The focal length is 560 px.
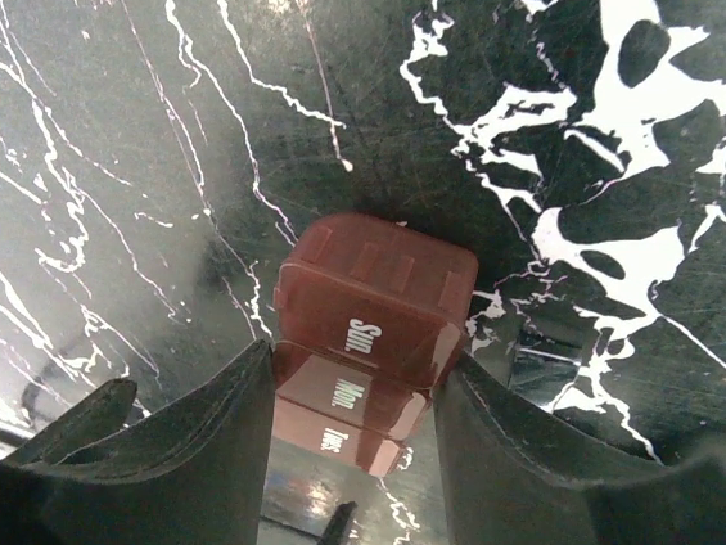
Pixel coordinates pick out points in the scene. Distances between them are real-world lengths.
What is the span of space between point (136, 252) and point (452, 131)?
0.378 feet

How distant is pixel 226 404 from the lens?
9.6 centimetres

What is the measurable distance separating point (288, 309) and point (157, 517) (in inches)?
2.45

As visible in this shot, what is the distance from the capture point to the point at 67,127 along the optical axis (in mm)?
145

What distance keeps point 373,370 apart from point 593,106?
0.070 meters

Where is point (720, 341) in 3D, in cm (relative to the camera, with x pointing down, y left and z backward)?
(1.4, -7.4, -11.4)

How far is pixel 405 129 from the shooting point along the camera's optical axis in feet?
0.352

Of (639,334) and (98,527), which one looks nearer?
(98,527)

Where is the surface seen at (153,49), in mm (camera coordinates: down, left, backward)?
(-47, 44, -116)

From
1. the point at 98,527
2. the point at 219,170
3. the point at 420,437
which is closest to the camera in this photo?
the point at 98,527

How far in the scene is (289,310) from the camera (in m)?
0.119

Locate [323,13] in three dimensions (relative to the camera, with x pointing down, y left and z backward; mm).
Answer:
(-45, 7, -97)

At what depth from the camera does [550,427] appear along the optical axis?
3.38 inches

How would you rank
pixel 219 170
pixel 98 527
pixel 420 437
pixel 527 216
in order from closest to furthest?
pixel 98 527 < pixel 527 216 < pixel 219 170 < pixel 420 437

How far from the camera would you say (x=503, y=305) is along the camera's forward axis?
131 millimetres

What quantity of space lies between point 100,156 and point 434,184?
9.2cm

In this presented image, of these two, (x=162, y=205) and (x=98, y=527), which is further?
(x=162, y=205)

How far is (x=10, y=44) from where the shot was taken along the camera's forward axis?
0.431ft

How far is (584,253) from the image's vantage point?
0.367 ft

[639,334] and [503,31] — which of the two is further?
[639,334]

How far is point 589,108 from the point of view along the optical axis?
0.092 m

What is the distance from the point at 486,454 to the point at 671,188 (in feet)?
0.182

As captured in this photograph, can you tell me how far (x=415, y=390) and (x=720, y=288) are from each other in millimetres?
64
